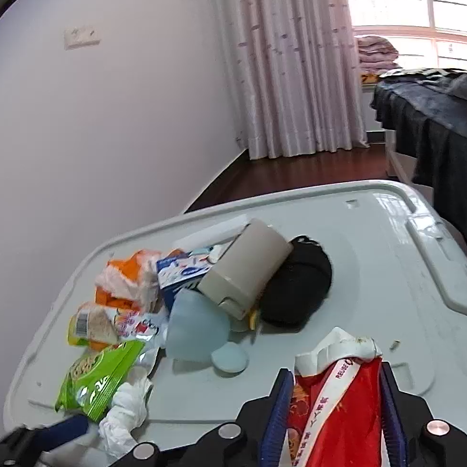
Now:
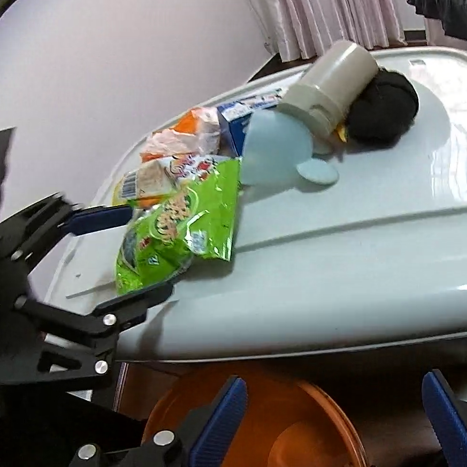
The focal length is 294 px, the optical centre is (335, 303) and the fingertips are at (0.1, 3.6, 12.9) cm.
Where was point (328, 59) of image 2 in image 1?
[242, 244]
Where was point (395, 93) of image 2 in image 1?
[306, 273]
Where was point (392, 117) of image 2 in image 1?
[301, 301]
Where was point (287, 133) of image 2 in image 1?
[205, 316]
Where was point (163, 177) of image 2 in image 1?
[109, 327]
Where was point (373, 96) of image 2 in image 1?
[285, 277]
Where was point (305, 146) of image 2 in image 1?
[222, 329]
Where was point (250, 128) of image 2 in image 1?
[173, 308]
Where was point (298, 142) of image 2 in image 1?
[215, 325]
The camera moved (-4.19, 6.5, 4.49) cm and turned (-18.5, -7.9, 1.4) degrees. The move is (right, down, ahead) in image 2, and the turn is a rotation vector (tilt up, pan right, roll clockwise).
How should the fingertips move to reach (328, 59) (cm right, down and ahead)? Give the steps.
In image 1: (242, 244)
Lens distortion: too large to triangulate
Depth ≈ 16.2 cm
Right of the camera ≈ -0.5 cm
Down from the camera ≈ -18.2 cm
Offset = (right, down, depth) - fingertips = (-0.5, -18.2, 16.2) - (0.1, 3.6, 12.9) = (-0.6, -21.8, 3.3) cm
Between the fingers? no
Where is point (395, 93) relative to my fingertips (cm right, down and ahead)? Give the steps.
In image 1: (306, 273)
Lens distortion: too large to triangulate
Depth ≈ 19.2 cm
Right of the camera ≈ 4.9 cm
Down from the camera ≈ -17.3 cm
Offset = (right, down, depth) - fingertips = (4.9, -17.3, 19.2) - (0.1, 3.6, 12.9) = (4.8, -20.9, 6.3) cm
Between the fingers? no
